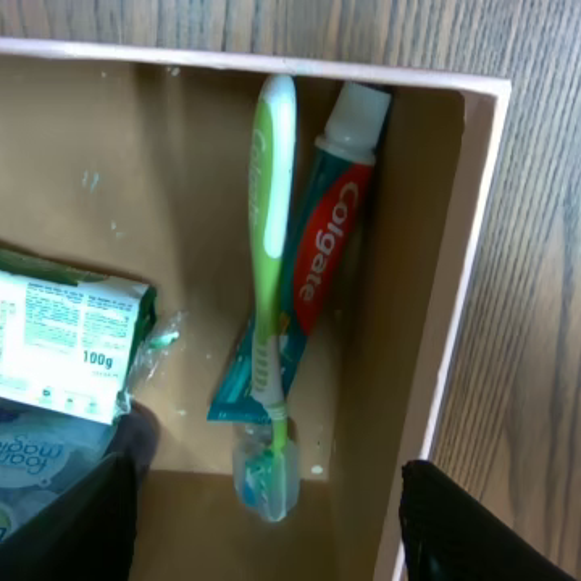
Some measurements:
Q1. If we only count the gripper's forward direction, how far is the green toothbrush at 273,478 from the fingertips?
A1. approx. 0.091 meters

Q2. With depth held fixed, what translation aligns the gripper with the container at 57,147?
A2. 0.082 meters left / 0.034 meters up

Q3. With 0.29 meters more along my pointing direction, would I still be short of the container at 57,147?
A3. nope

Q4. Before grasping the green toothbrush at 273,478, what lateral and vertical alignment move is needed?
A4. 0.000 meters right / 0.093 meters down

